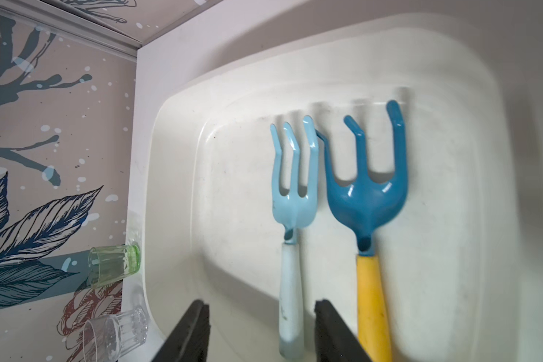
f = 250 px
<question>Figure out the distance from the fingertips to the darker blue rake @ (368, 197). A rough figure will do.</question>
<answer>about 15 cm</answer>
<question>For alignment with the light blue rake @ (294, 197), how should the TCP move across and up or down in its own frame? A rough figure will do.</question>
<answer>right: 4 cm, down: 5 cm</answer>
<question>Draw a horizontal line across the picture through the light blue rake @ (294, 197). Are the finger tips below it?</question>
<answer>yes</answer>
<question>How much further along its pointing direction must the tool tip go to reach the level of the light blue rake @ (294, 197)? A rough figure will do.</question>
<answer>about 16 cm</answer>
